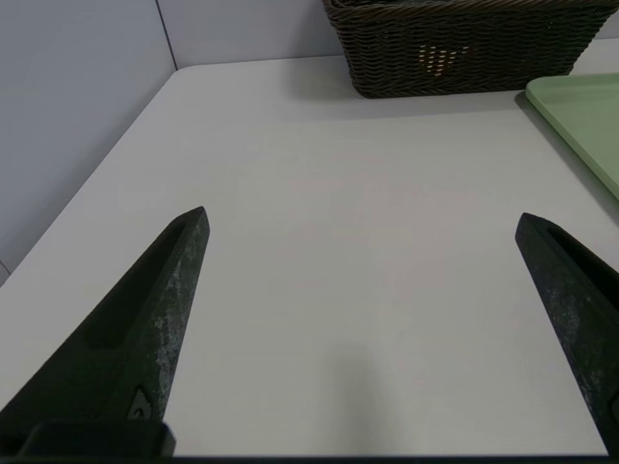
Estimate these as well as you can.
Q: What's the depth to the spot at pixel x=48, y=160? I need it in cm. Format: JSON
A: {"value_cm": 35}
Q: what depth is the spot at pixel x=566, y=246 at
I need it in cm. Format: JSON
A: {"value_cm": 10}
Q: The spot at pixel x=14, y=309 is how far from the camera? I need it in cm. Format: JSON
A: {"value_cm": 26}
